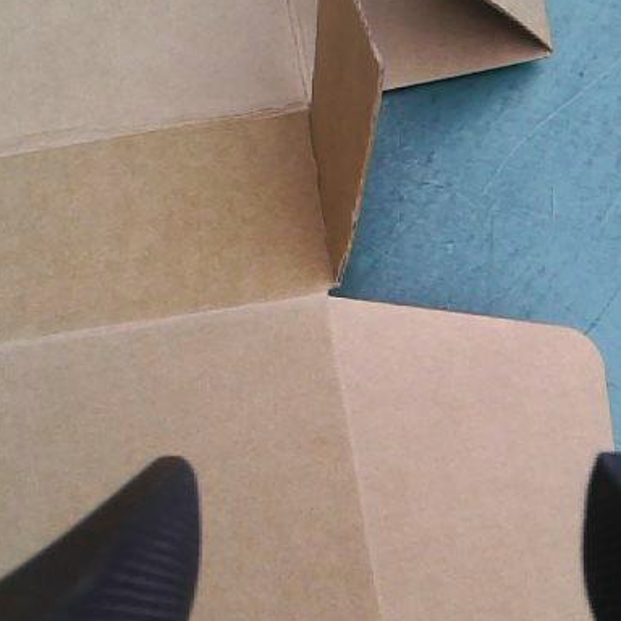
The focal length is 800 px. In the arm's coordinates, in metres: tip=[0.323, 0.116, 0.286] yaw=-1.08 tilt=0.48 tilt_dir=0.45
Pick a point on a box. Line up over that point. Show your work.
Box: pixel (110, 186)
Where the gripper would land: (366, 437)
Error right in the image ≈ -0.108 m
Error up in the image ≈ 0.102 m
Image right, in the arm's axes = (cos(yaw), sin(yaw)) = (cos(-1.08), sin(-1.08)) = (0.471, -0.882)
Image up, in the arm's axes = (-sin(yaw), cos(yaw)) = (0.882, 0.471)
Move = error right × image right + error up × image up = -0.108 × (0.471, -0.882) + 0.102 × (0.882, 0.471) = (0.039, 0.143) m
Target = tip + move = (0.323, 0.116) + (0.039, 0.143) = (0.362, 0.259) m
Length of the move = √(0.039² + 0.143²) = 0.148 m
Lined up already (within 0.02 m)? 0.148 ≥ 0.02, so no
